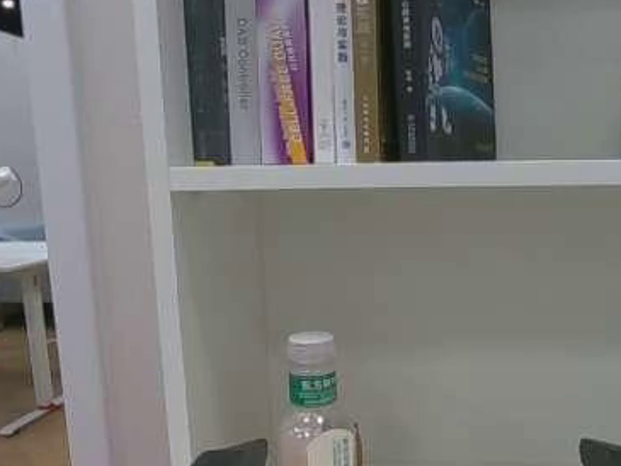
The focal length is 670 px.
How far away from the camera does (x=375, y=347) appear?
29.78 inches

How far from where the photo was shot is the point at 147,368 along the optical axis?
824 mm

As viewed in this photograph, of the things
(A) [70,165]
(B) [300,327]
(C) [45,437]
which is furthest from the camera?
(C) [45,437]

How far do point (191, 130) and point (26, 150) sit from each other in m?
4.382

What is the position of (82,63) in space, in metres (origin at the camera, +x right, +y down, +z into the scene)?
(-0.252, -0.187, 0.804)

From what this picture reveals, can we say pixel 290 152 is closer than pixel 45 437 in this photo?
Yes

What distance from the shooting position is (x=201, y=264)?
58.7 centimetres

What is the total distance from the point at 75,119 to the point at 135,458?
0.412 m

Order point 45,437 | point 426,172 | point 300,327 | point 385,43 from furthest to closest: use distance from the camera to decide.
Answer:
point 45,437
point 300,327
point 385,43
point 426,172

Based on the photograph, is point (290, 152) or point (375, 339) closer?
point (290, 152)

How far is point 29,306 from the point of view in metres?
2.890

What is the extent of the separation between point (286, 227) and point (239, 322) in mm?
136

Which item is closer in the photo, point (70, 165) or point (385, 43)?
point (385, 43)

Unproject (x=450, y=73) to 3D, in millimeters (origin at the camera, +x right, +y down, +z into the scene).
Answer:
(124, -139, 592)

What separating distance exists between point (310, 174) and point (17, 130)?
5.392 meters

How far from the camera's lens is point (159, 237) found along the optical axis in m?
0.455

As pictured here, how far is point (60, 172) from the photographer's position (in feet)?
2.682

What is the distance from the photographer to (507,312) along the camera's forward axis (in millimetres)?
721

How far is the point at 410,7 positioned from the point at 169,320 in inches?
11.80

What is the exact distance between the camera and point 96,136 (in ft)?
2.656

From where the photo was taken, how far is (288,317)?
774 millimetres

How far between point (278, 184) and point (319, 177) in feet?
0.102

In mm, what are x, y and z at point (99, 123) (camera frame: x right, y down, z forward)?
(-236, -122, 807)
